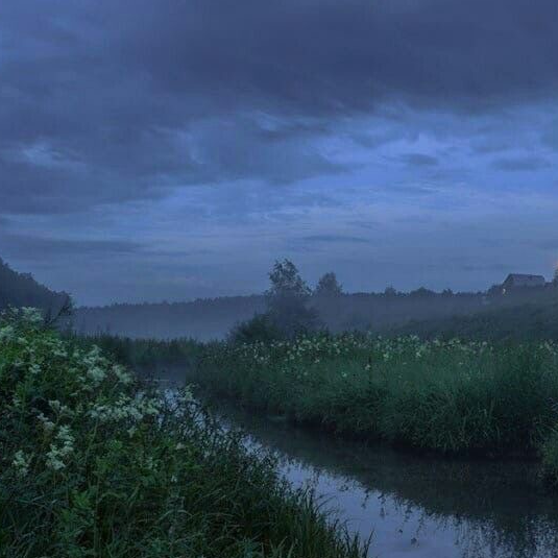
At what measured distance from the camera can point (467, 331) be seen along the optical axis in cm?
4353

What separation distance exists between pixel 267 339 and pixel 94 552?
26.3 metres

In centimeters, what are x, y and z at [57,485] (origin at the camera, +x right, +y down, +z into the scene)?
(-162, 152, 592)

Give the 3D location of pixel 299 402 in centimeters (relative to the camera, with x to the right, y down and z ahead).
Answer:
(46, 271, 1788)

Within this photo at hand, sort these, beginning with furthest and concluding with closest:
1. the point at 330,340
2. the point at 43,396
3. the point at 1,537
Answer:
the point at 330,340, the point at 43,396, the point at 1,537

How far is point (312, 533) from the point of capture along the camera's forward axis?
714cm

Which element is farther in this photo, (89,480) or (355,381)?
(355,381)

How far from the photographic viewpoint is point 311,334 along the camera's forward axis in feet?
96.5

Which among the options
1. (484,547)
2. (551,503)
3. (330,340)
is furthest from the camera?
(330,340)

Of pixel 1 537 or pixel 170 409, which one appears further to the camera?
pixel 170 409

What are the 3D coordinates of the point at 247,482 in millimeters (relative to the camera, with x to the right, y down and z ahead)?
(-299, 1942, 7739)

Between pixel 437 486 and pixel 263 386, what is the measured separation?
31.3ft

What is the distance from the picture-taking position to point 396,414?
14592 millimetres

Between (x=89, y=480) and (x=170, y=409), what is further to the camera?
(x=170, y=409)

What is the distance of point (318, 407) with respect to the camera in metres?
17.1

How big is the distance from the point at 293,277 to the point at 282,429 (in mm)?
27309

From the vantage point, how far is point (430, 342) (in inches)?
1017

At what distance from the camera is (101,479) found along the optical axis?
230 inches

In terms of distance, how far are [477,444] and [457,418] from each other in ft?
1.73

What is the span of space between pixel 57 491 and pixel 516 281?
6959 centimetres

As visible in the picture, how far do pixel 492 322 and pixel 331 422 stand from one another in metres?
28.1

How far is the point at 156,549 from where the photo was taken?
506cm

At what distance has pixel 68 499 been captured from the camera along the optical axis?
562cm
